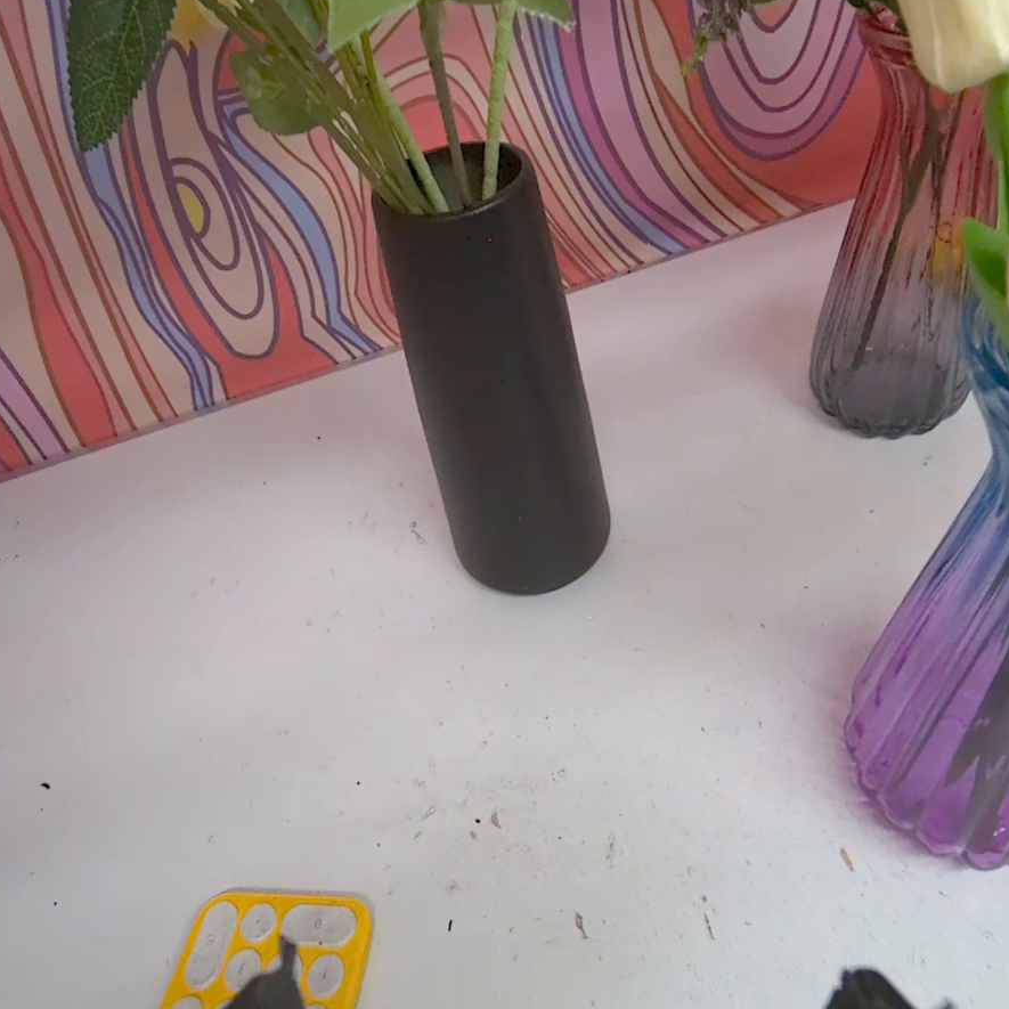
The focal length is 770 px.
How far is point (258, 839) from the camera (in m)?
0.385
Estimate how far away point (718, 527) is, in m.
0.470
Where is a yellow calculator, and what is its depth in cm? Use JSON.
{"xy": [247, 919], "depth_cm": 35.5}
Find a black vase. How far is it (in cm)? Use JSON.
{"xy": [475, 282], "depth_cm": 32.2}
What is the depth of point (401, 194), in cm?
31.0
